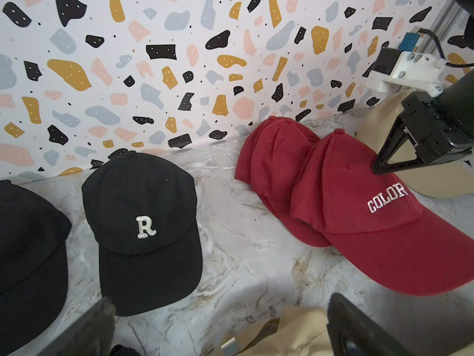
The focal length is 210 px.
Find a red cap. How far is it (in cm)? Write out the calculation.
Pixel: (403, 245)
Opposite edges: (357, 266), (412, 193)
Span in pixels = √((412 − 357)² + (266 − 193)²) = 91 px
Actual span ≈ 11.8 cm
Depth = focal length × actual span ÷ span in pixels = 210 × 11.8 ÷ 91 = 27.2 cm
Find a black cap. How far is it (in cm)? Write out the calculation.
Pixel: (138, 193)
Opposite edges: (96, 240), (196, 219)
Span in pixels = √((196 − 96)² + (240 − 219)²) = 102 px
Actual span ≈ 16.6 cm
Depth = focal length × actual span ÷ span in pixels = 210 × 16.6 ÷ 102 = 34.2 cm
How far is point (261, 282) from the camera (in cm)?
33.6
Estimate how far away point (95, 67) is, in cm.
36.8
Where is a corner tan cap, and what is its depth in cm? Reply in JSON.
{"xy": [441, 181], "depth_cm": 44.6}
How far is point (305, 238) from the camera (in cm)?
37.1
